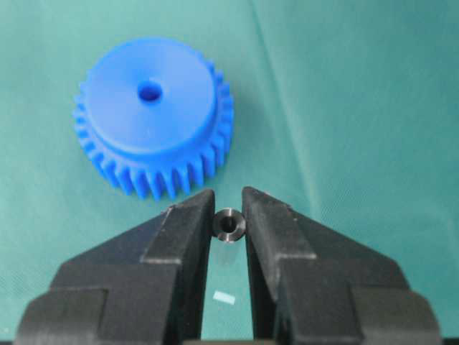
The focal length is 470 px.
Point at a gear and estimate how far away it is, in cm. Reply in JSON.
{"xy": [153, 114], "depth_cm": 23.3}
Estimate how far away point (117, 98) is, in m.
0.23
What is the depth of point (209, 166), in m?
0.25
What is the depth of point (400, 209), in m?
0.27
